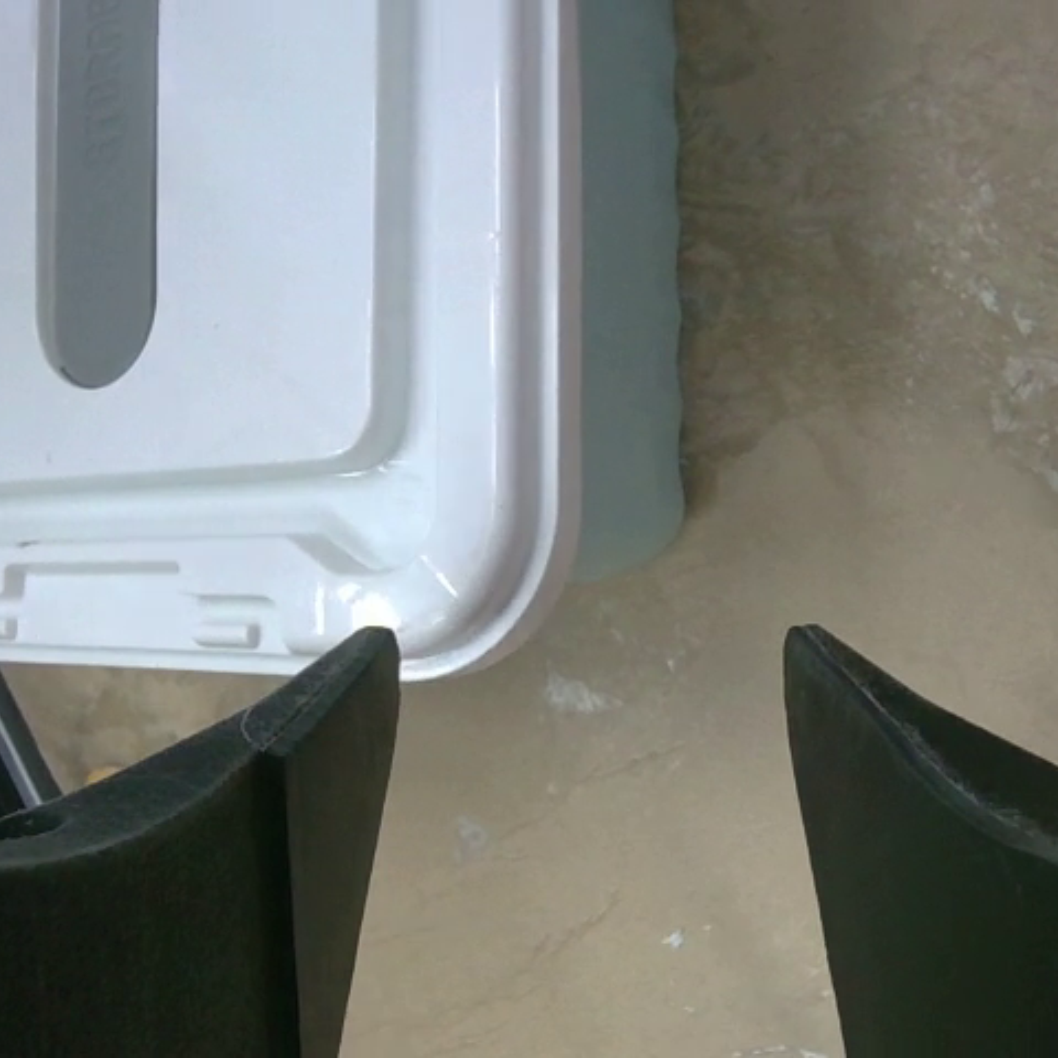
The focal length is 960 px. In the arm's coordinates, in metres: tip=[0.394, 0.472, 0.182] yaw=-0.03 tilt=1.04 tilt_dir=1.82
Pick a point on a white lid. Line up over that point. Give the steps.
White lid: at (287, 483)
Where the gripper would land: (819, 633)
Offset right in the image ≈ -0.069 m
Offset up in the image ≈ 0.031 m
Image right, in the arm's axes = (cos(yaw), sin(yaw)) = (cos(-0.03), sin(-0.03)) = (1.000, -0.030)
Image up, in the arm's axes = (-sin(yaw), cos(yaw)) = (0.030, 1.000)
Move = offset right × image right + offset up × image up = -0.069 × (1.000, -0.030) + 0.031 × (0.030, 1.000) = (-0.068, 0.033) m
New position = tip + move = (0.394, 0.472) + (-0.068, 0.033) = (0.326, 0.505) m
Length of the move = √((-0.068)² + 0.033²) = 0.076 m
Lined up to begin with (within 0.02 m)? 0.076 ≥ 0.02, so no
